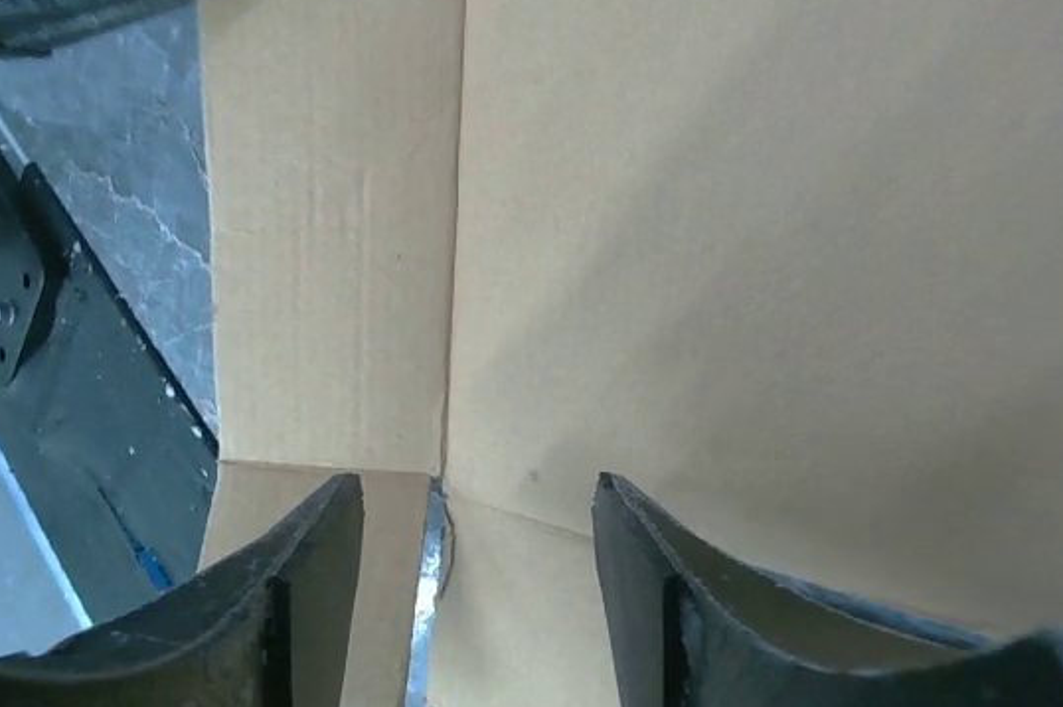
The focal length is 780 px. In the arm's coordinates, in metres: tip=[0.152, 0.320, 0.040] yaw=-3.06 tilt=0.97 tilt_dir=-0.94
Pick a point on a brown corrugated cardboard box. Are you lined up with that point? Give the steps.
Brown corrugated cardboard box: pixel (781, 243)
Going straight down, the gripper lands at: (565, 465)
Gap right in the picture ~ 0.047 m
Gap up in the picture ~ 0.047 m
Picture right, in the arm's axes = (cos(yaw), sin(yaw)) = (cos(-3.06), sin(-3.06)) = (-0.997, -0.082)
Picture up, in the arm's axes = (-sin(yaw), cos(yaw)) = (0.082, -0.997)
Move = gap right * picture right + gap up * picture up = 0.047 * (-0.997, -0.082) + 0.047 * (0.082, -0.997) = (-0.043, -0.051) m
Goal = tip + move = (0.152, 0.320) + (-0.043, -0.051) = (0.109, 0.269) m
Length of the move = sqrt((-0.043)**2 + (-0.051)**2) = 0.067 m
Lined up (within 0.02 m)? 0.067 >= 0.02, so no
